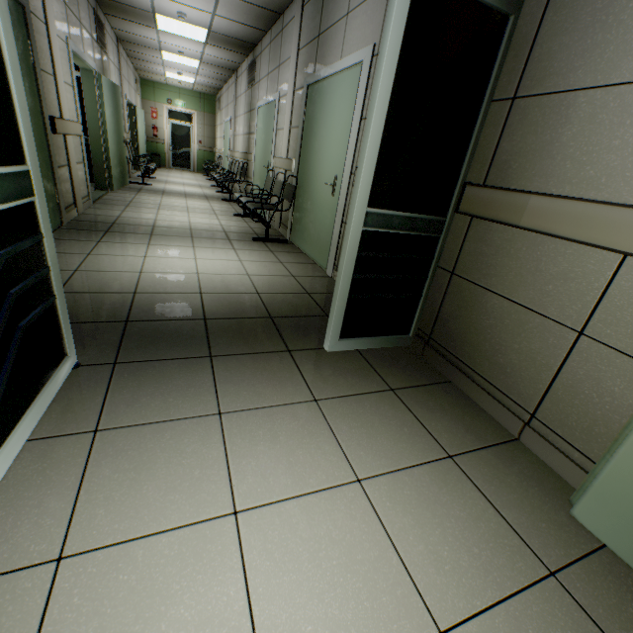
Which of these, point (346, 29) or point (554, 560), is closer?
point (554, 560)

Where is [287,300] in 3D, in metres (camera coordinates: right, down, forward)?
(-0.27, -0.15, 2.91)

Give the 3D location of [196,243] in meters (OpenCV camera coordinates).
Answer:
(-1.57, -0.95, 4.12)

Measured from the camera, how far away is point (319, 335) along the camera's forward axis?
2.39 metres

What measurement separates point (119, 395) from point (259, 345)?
2.78 feet

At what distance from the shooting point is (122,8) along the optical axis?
6.09 meters

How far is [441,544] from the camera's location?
3.70ft

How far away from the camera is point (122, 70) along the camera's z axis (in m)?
8.51

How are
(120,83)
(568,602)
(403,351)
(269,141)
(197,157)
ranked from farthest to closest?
(197,157), (120,83), (269,141), (403,351), (568,602)

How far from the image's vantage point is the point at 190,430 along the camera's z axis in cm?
141

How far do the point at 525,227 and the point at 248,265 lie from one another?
2.76m

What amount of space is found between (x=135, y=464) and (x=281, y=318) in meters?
1.49

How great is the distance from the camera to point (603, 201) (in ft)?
4.28

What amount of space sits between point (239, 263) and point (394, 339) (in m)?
2.10

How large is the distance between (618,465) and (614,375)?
0.38m

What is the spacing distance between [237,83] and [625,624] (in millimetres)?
11704

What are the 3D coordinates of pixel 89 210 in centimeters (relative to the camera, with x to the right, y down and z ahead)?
(-351, -165, 490)

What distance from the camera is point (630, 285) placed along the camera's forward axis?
4.15 ft

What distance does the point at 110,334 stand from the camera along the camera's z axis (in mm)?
1977

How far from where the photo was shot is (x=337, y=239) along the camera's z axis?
3.54 meters

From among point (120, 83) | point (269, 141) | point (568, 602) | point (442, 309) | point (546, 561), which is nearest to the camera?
point (568, 602)

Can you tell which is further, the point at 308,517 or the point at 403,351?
the point at 403,351

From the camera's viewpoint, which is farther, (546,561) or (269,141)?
(269,141)
